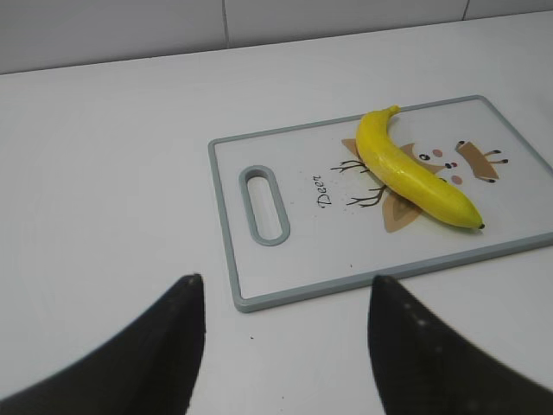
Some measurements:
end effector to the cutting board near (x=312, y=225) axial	11.5in
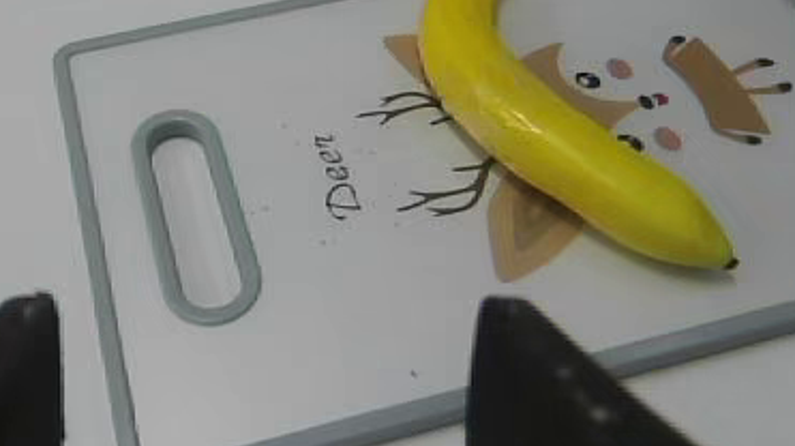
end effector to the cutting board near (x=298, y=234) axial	11.6in
